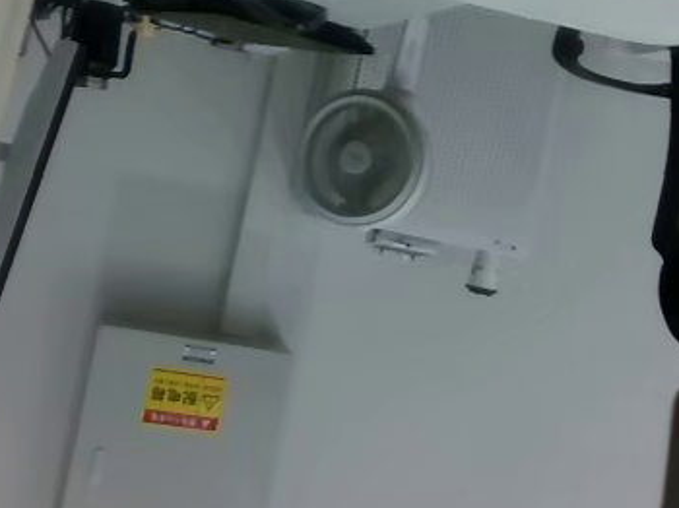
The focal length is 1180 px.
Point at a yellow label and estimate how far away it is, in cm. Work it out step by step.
Position in the image: (185, 400)
Edges: (147, 395), (224, 405)
Apparent size = sqrt((224 - 147)^2 + (405 - 395)^2) = 78 px
Physical size ≈ 19.6 cm
Depth = focal length * physical size / apparent size = 1180 * 19.6 / 78 = 296.5 cm
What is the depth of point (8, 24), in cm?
77.2
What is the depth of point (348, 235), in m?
3.040
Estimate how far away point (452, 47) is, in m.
2.690
